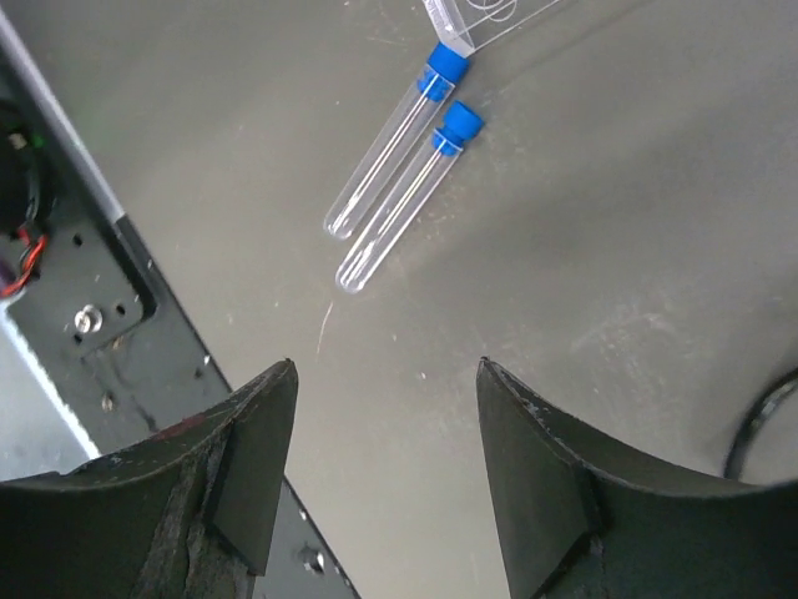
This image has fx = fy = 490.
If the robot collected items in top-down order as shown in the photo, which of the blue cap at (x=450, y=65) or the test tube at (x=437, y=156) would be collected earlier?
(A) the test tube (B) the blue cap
B

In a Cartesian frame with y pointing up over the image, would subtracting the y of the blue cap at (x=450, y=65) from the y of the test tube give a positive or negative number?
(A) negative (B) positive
A

